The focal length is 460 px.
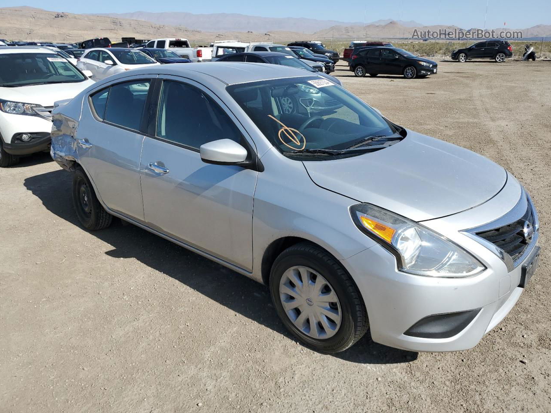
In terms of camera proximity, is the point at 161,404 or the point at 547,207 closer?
the point at 161,404

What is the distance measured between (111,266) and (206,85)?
1.94m

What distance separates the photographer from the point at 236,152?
3.03 m

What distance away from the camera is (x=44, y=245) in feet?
15.4

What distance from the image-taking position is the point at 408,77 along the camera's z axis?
21912mm

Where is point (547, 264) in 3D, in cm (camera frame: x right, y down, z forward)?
(241, 51, 403)

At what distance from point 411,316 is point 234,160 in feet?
4.82

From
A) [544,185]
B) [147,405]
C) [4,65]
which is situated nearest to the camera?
[147,405]

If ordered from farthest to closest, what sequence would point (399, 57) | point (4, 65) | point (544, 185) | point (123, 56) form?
1. point (399, 57)
2. point (123, 56)
3. point (4, 65)
4. point (544, 185)

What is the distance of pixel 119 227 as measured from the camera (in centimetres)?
510

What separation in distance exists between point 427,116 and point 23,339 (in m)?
10.3

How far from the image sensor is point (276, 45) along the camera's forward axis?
19.6 metres

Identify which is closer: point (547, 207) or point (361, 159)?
point (361, 159)

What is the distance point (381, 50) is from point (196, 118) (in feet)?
68.4

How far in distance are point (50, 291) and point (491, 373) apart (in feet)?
11.2

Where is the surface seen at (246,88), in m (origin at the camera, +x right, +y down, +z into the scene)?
(-0.23, -0.92, 3.53)

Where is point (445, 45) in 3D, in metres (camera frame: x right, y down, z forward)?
(22.51, -21.31, 60.24)

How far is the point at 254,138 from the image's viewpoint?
316 cm

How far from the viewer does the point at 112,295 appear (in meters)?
3.77

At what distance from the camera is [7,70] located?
7.75 m

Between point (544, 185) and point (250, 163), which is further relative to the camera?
point (544, 185)

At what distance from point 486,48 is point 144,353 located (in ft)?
118

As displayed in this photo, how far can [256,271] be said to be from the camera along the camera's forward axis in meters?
3.27
